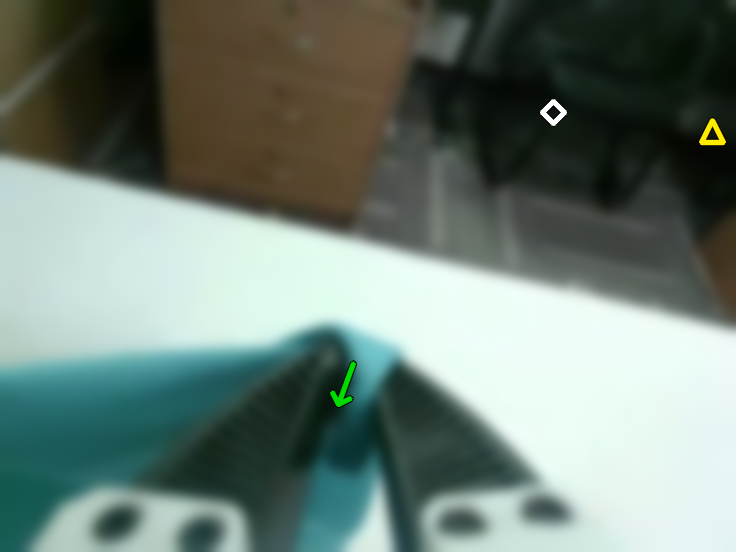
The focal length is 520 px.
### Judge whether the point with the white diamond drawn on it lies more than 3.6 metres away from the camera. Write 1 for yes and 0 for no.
0

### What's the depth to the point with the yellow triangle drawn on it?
2.09 metres.

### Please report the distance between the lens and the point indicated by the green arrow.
0.12 metres.

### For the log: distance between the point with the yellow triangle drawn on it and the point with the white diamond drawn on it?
0.97 metres.

